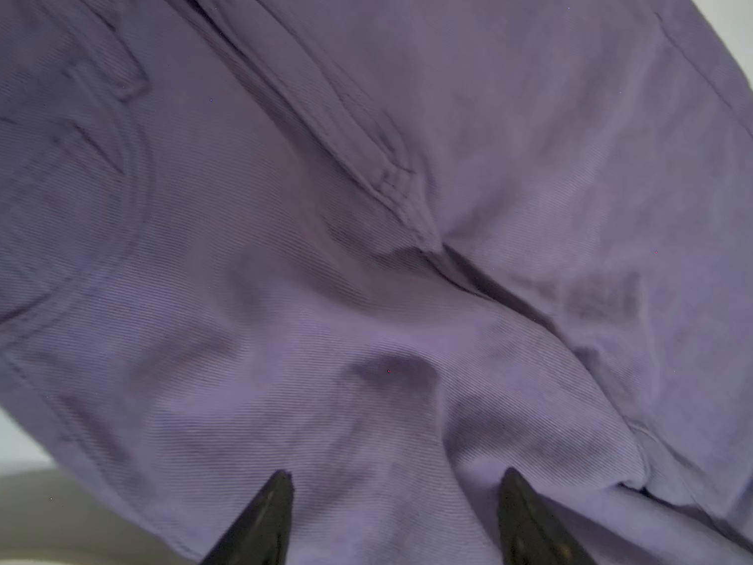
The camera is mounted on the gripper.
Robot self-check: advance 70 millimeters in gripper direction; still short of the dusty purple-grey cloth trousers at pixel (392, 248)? Yep
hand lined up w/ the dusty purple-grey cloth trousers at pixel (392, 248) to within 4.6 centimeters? Yep
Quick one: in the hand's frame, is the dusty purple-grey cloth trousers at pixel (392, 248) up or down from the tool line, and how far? Up: 27 millimeters
